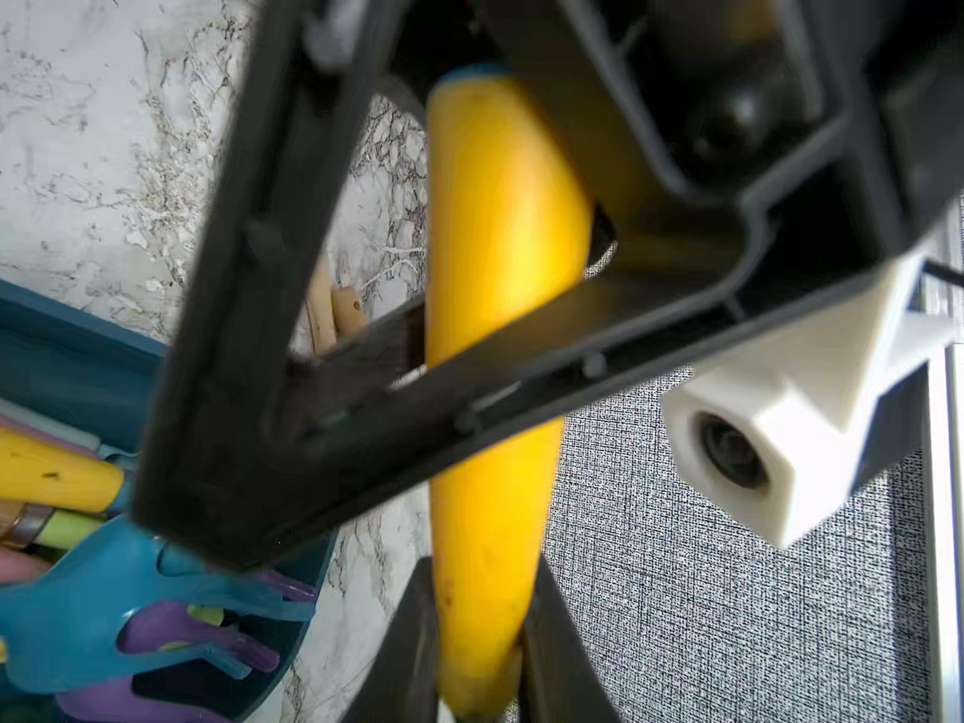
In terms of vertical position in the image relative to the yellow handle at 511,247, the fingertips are further down.
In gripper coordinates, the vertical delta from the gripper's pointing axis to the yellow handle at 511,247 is 3.0 inches up.
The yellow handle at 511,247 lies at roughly 1.9 inches from the camera.
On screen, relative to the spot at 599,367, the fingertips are lower.
